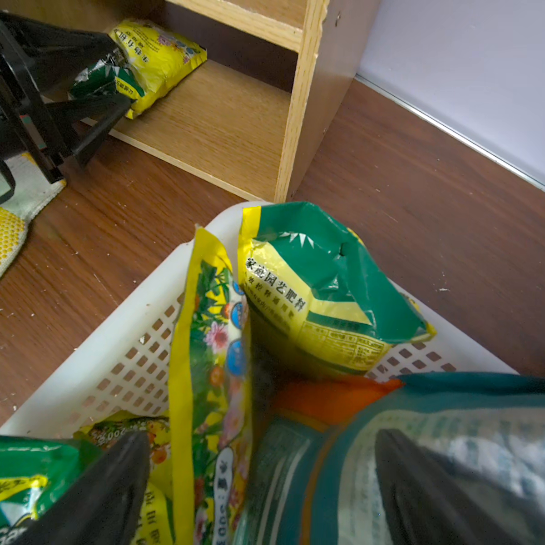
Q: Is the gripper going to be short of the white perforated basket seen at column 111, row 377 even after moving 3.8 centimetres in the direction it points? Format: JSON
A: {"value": true}
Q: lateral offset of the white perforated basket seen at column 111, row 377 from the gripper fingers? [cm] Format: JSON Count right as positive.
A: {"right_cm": -8}
